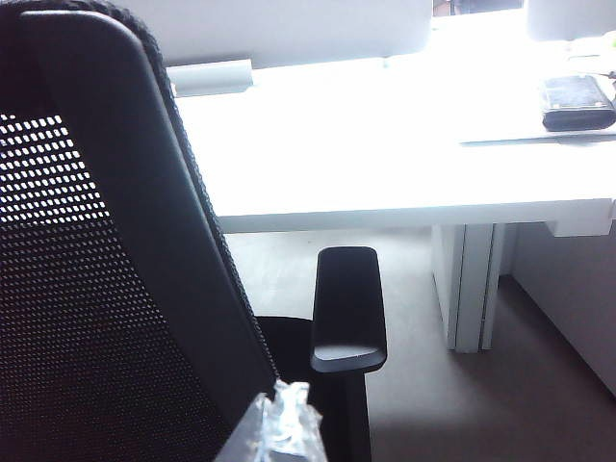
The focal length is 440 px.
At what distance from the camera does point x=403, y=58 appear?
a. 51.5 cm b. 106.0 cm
b. 106.0 cm
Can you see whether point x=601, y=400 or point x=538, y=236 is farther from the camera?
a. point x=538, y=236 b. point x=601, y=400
a. point x=538, y=236
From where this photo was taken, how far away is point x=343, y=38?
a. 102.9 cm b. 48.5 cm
a. 102.9 cm
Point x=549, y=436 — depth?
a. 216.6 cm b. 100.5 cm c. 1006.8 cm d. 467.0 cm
b. 100.5 cm
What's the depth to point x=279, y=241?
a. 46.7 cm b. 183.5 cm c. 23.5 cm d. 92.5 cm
b. 183.5 cm
